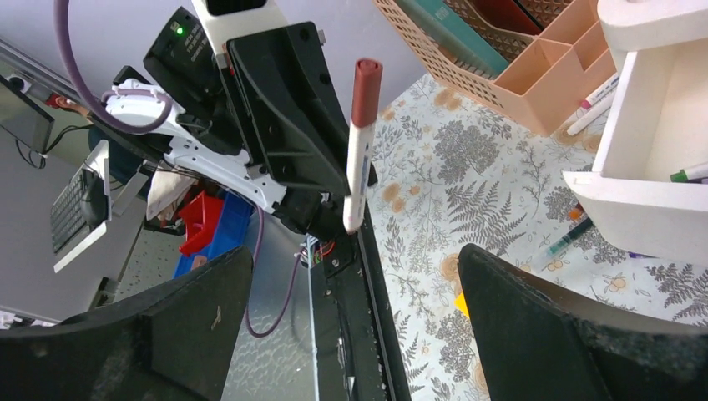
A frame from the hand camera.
Q1. Estimate how far from the lens the point at (383,75) is. Roughly is fine. Reply in plain English.
A1. Relative to the camera, the point at (383,75) sits at a depth of 84 centimeters.

Q2. camera to the point at (233,216) distance pls
Roughly is fine. Reply in plain English.
A2. The distance from the camera to the point at (233,216) comes out to 100 centimeters.

Q3. Are the camera and the point at (83,240) less than 50 centimeters apart?
A3. no

Q4. How much more distant than the point at (589,347) is the point at (310,154)? Roughly is fine. Reply in plain English.
A4. The depth gap between the point at (589,347) and the farther point at (310,154) is 16 centimeters.

Q5. Compute the depth of the point at (457,164) in camera coordinates. Roughly is fine. Reply in plain English.
A5. From the viewpoint of this photo, the point at (457,164) is 59 centimeters away.

Q6. What is the distance between the camera and the point at (164,265)? Roughly is fine. Reply in plain English.
A6. The point at (164,265) sits 245 centimeters from the camera.

Q7. In three-dimensional space, how far apart are the point at (164,265) and the point at (589,347)? Roughly is fine. Reply in plain English.
A7. The vector from the point at (164,265) to the point at (589,347) has a length of 277 centimeters.

